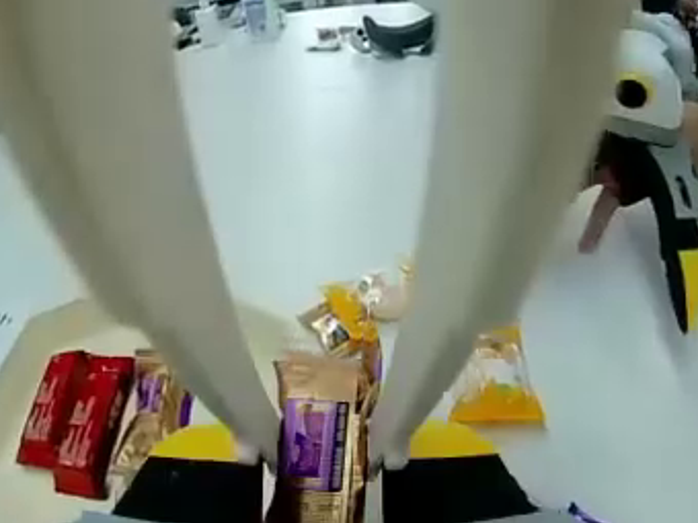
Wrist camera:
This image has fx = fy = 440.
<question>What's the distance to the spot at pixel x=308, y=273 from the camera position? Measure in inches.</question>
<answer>That's 12.3 in.</answer>
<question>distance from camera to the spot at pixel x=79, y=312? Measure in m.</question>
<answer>Around 0.256 m.</answer>
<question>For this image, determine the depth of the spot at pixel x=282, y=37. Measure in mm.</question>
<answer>1067 mm.</answer>
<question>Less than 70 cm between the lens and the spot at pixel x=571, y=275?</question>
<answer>Yes.</answer>
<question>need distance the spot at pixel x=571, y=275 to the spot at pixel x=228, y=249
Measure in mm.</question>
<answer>roughly 266 mm</answer>
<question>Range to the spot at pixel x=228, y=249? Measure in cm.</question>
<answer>About 34.2 cm.</answer>
